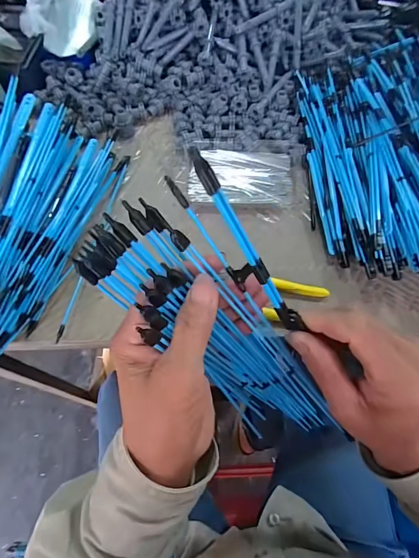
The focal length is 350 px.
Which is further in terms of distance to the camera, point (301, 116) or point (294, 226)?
point (301, 116)

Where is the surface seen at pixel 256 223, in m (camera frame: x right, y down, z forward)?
(0.057, -0.068, 0.424)

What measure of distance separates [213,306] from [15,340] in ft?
0.849

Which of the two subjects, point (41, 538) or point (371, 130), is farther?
point (371, 130)

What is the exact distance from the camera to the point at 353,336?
0.194 metres

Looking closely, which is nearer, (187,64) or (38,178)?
(38,178)

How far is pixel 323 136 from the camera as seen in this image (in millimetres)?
433

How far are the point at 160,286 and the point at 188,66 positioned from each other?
1.452ft

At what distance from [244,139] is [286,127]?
65mm

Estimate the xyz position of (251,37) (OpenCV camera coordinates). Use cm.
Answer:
(5.9, -34.2, 49.3)

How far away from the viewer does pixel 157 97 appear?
503 millimetres

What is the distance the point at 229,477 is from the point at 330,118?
0.906 meters

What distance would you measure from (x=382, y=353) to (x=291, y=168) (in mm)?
312

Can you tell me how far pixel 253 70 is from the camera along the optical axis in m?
0.480

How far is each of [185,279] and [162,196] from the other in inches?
10.43

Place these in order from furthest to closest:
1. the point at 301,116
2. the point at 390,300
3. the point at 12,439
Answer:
1. the point at 12,439
2. the point at 301,116
3. the point at 390,300

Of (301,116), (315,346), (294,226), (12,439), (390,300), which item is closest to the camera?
(315,346)

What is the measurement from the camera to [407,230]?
0.362 m

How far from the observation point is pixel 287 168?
0.444 m

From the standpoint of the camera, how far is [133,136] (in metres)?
0.488

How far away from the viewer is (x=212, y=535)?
0.435 metres

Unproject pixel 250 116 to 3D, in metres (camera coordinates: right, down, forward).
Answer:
(0.055, -0.221, 0.474)

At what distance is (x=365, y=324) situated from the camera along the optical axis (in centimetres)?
19.4
